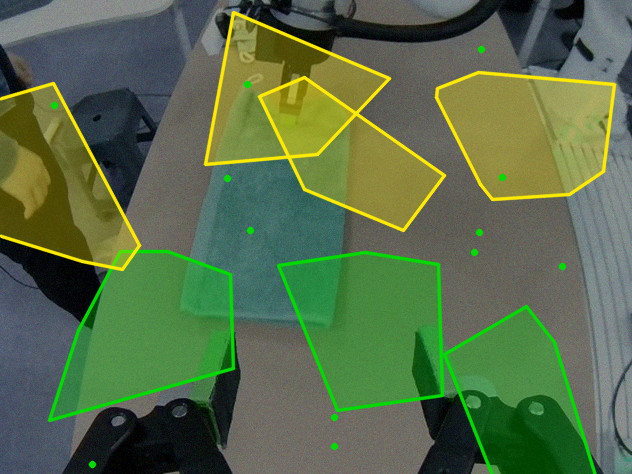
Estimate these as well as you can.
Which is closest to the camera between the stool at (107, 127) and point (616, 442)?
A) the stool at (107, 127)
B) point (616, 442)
B)
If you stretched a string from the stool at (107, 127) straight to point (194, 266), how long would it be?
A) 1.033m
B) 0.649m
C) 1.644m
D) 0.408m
A)
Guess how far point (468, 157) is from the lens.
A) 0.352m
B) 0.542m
B)
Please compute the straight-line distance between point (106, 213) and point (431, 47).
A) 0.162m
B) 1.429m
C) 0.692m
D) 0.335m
B)
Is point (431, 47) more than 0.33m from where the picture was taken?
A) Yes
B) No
A)
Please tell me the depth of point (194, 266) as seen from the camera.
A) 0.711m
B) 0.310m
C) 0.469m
C)
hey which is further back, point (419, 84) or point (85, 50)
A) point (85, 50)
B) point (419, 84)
A)
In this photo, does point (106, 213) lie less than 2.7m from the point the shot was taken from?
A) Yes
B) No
A)
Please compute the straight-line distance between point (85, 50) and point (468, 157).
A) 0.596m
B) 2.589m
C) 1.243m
B)
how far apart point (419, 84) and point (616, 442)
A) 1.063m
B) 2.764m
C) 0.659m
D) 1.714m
C)
